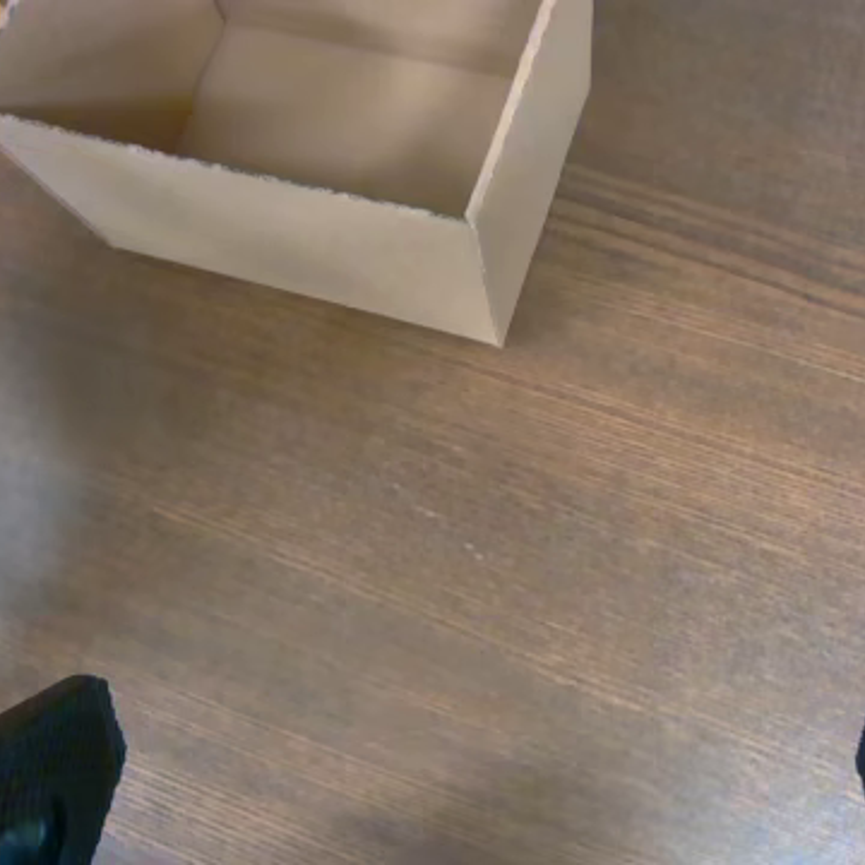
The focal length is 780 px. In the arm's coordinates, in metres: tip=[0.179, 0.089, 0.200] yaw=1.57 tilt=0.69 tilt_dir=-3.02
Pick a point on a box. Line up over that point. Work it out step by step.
Box: at (311, 145)
Going straight down, the gripper lands at: (549, 659)
Gap right in the picture ≈ -0.111 m
Gap up in the picture ≈ 0.231 m
Picture right, in the arm's axes = (cos(yaw), sin(yaw)) = (cos(1.57), sin(1.57)) = (0.001, 1.000)
Picture up, in the arm's axes = (-sin(yaw), cos(yaw)) = (-1.000, 0.001)
Move = gap right · picture right + gap up · picture up = -0.111 · (0.001, 1.000) + 0.231 · (-1.000, 0.001) = (-0.231, -0.111) m
New position = tip + move = (0.179, 0.089) + (-0.231, -0.111) = (-0.052, -0.022) m
Length of the move = √((-0.231)² + (-0.111)²) = 0.256 m
Lined up already (within 0.02 m)? 0.256 ≥ 0.02, so no
